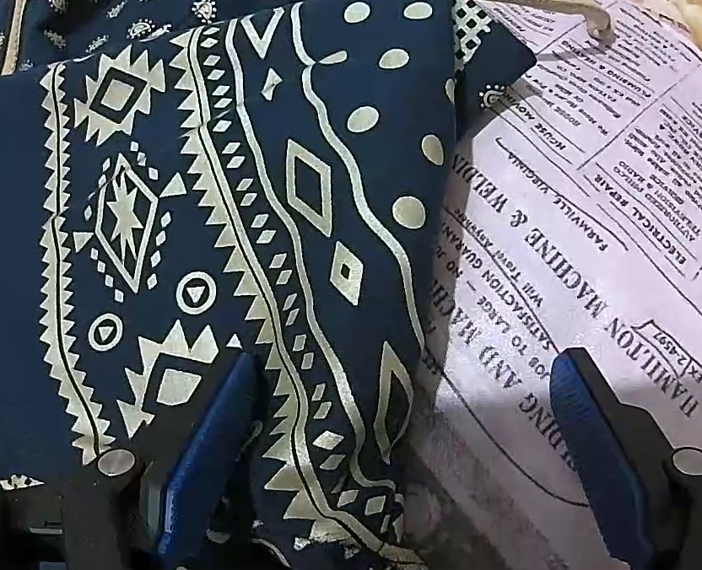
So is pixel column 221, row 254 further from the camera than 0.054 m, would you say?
Yes
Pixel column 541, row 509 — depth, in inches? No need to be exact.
4 in
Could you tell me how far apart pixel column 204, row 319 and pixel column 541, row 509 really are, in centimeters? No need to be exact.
9 cm
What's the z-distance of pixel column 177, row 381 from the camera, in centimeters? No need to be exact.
12 cm
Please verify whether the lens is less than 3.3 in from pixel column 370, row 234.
No
